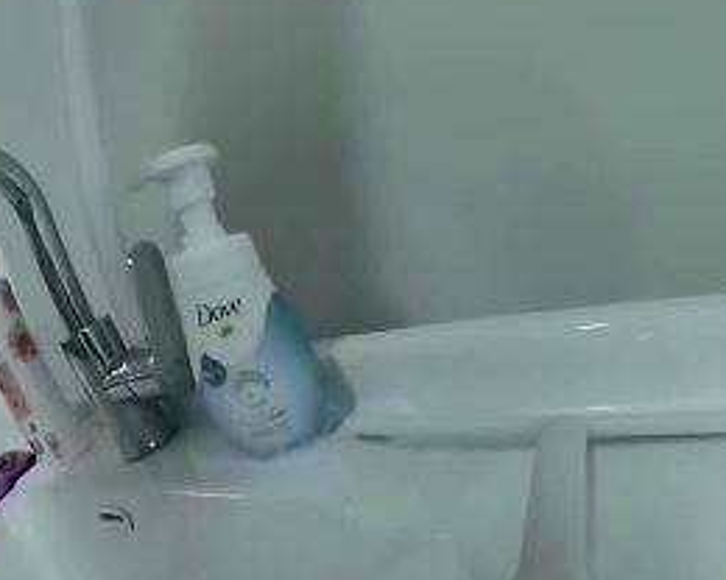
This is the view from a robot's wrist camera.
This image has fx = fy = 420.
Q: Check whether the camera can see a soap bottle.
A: yes
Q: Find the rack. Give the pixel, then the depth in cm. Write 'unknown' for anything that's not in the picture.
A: unknown
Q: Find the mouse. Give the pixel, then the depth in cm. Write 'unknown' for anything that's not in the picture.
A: unknown
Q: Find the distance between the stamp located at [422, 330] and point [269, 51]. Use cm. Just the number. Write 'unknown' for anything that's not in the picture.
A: unknown
